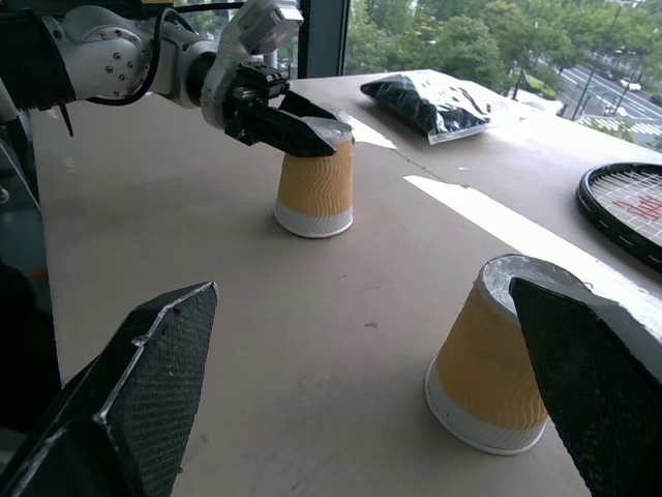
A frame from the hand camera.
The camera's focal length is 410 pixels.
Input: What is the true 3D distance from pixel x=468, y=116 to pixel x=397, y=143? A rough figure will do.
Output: 98 millimeters
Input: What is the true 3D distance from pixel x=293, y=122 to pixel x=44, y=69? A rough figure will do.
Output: 182 millimeters
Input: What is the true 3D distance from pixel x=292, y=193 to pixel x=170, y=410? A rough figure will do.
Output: 283 millimeters
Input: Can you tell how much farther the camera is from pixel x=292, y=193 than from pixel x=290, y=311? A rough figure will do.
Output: 53 millimeters
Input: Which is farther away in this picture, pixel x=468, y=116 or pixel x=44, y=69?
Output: pixel x=468, y=116
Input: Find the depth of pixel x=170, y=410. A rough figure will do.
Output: 74 millimeters
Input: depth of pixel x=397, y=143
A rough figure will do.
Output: 556 millimeters
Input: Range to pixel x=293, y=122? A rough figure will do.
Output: 311 millimeters
